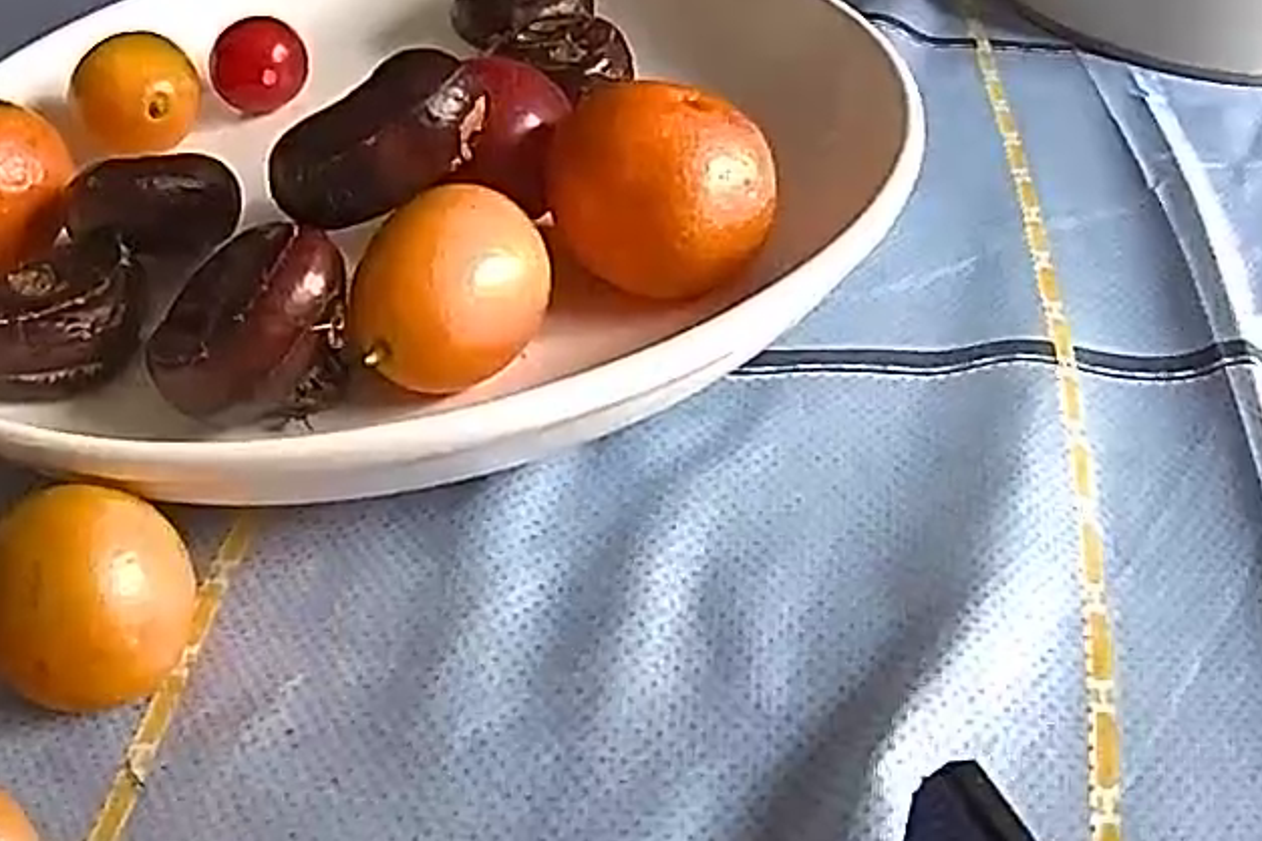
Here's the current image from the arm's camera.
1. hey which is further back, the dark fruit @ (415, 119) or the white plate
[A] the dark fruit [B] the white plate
B
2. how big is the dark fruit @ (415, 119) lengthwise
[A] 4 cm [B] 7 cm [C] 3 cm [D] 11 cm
A
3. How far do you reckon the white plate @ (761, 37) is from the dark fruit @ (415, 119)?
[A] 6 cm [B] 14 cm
B
